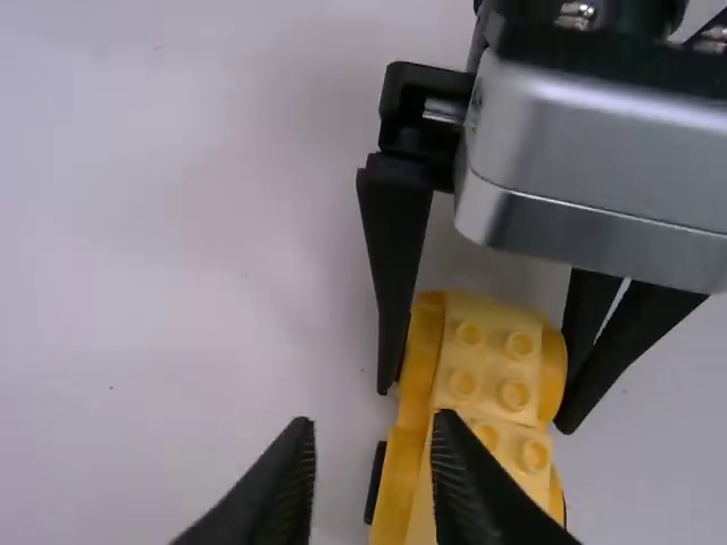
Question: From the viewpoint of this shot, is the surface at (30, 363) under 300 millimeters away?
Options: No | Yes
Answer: Yes

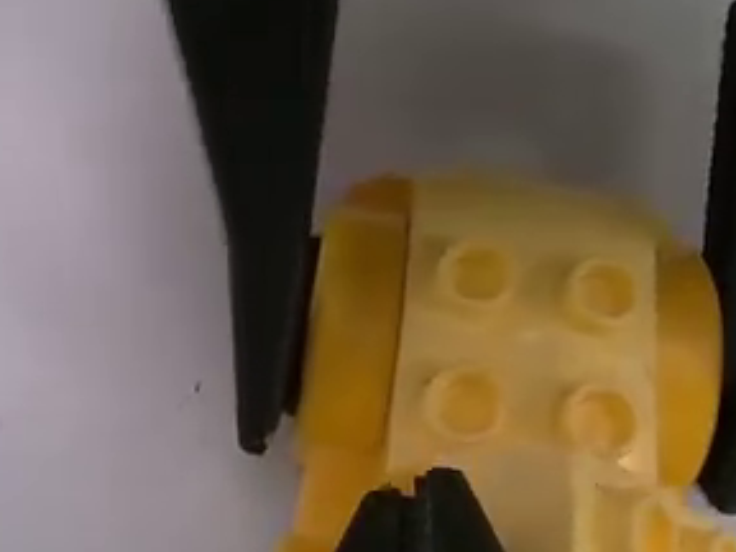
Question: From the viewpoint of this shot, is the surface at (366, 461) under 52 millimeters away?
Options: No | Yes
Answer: No

